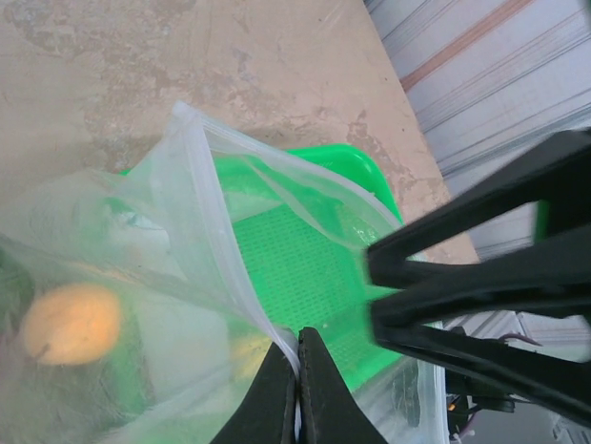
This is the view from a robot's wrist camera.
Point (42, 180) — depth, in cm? 36.4 cm
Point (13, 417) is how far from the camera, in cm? 30.4 cm
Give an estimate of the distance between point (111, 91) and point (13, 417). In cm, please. 34.0 cm
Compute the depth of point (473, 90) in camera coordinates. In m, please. 0.740 m
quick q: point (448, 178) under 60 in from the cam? yes
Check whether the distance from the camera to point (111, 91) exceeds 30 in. no
